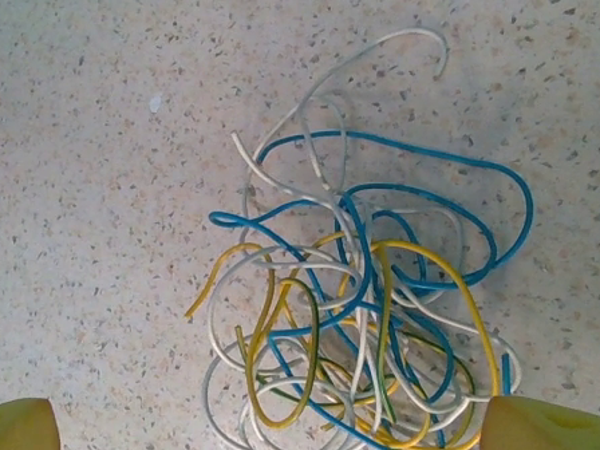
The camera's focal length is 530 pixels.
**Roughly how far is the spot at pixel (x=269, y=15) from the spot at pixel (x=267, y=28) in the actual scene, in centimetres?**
approximately 0.6cm

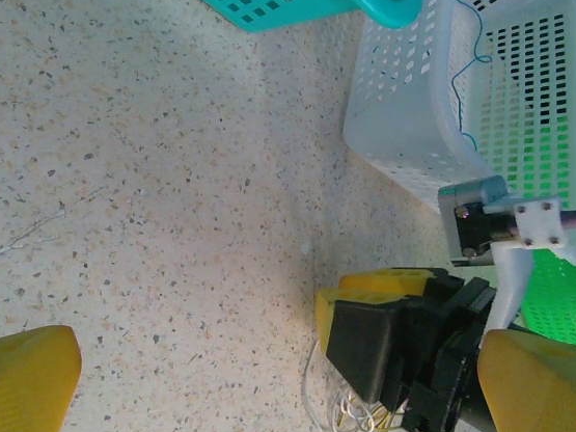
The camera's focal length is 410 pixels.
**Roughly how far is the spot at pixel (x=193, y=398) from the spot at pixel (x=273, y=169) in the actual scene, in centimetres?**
approximately 14.4cm

